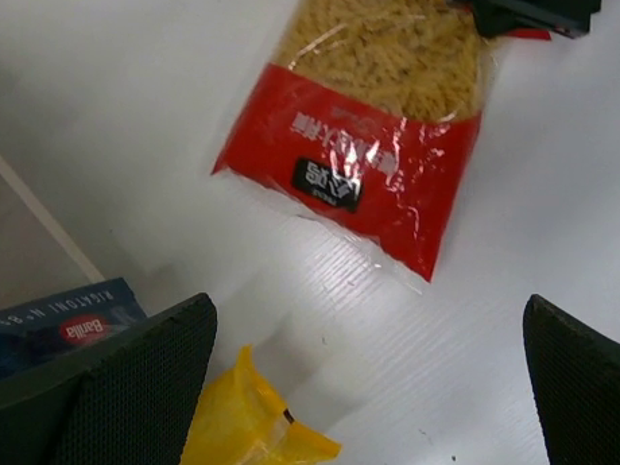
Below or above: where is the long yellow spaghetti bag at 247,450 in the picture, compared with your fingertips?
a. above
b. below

b

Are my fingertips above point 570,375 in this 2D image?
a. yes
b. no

a

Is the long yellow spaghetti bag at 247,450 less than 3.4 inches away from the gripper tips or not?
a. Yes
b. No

b

